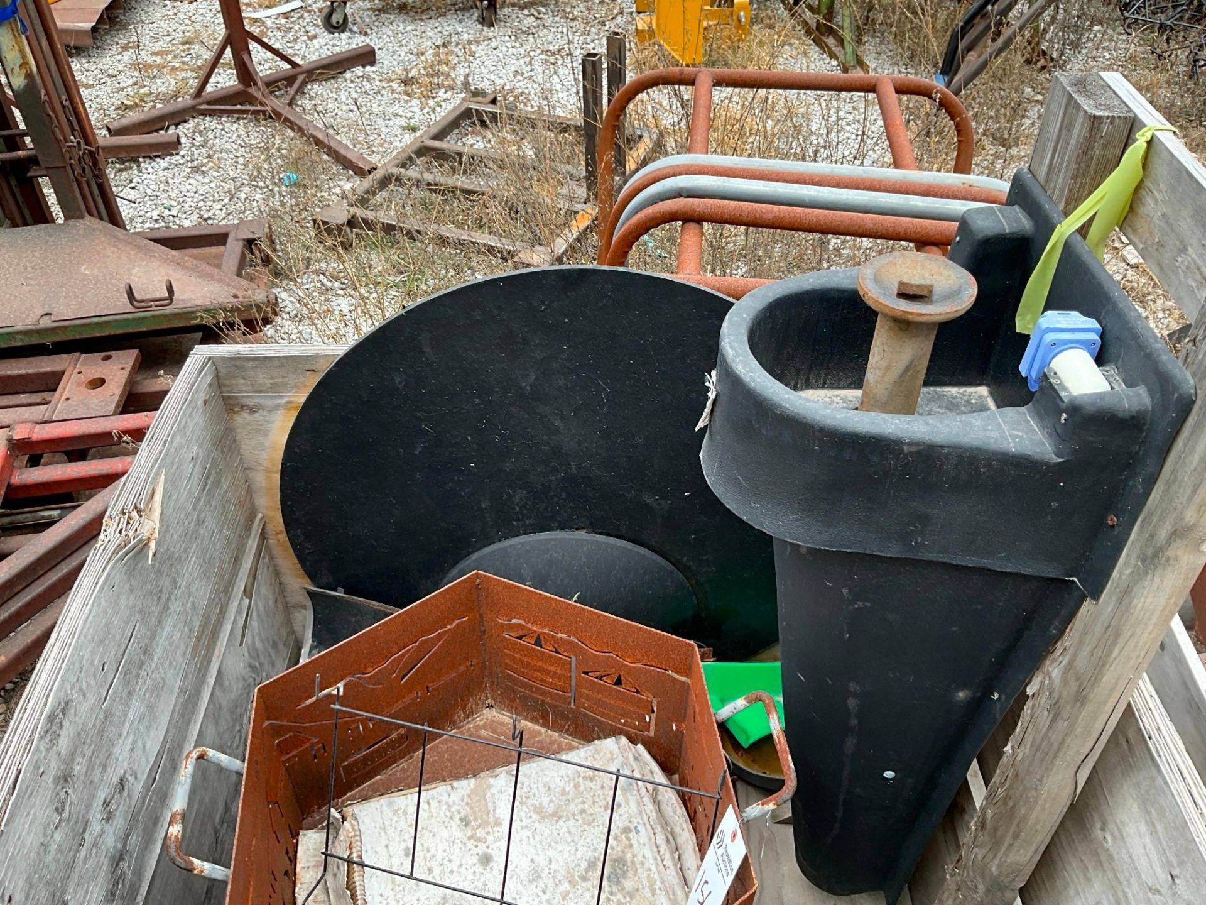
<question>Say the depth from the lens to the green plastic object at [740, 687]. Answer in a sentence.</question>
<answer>It's roughly 223 centimeters from the lens.</answer>
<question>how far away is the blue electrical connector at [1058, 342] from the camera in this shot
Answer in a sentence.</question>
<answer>I'd say 145 centimeters.</answer>
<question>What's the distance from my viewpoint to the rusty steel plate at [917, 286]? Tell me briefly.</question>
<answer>Looks like 144 centimeters.</answer>
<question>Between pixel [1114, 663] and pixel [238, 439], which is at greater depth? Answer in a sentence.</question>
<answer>That would be pixel [238, 439].</answer>
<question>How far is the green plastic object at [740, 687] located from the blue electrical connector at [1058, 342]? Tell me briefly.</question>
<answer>About 98 centimeters apart.</answer>
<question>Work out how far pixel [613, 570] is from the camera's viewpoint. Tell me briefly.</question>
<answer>217 centimeters or so.</answer>
